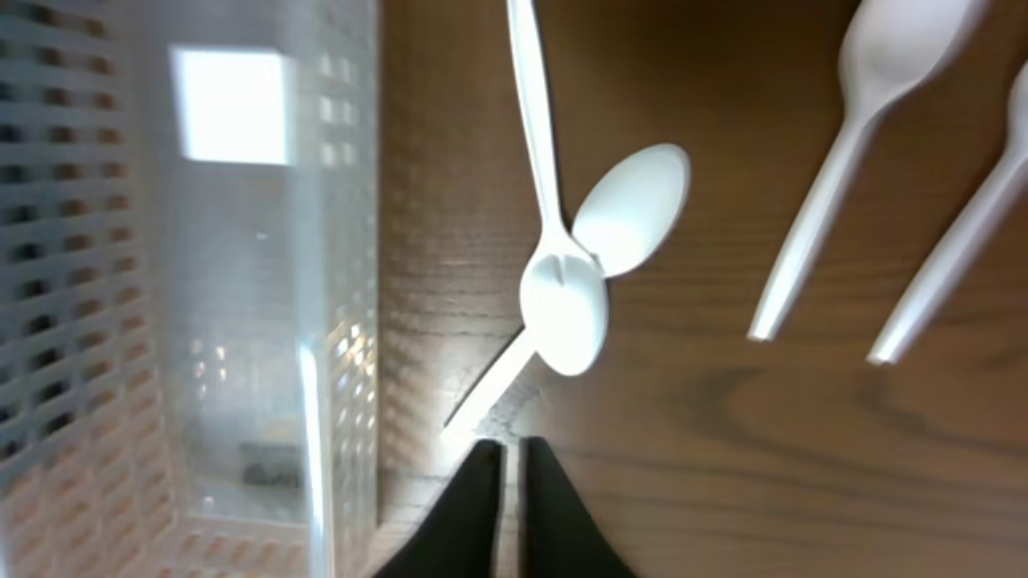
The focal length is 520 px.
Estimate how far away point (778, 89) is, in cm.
21.0
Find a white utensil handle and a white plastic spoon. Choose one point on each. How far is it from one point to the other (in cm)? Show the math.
White utensil handle: pixel (815, 219), depth ≈ 22.1 cm
White plastic spoon: pixel (630, 211), depth ≈ 22.5 cm
Gap in the image plane ≈ 7.9 cm
Depth gap = 22.5 − 22.1 = 0.4 cm
Straight-line distance = √(gap in the image plane² + depth gap²) = √(7.9² + 0.4²) = 7.9 cm
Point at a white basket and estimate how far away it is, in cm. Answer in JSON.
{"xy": [190, 265], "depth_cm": 23.9}
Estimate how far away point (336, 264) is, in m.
0.239
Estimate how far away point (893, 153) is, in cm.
21.3
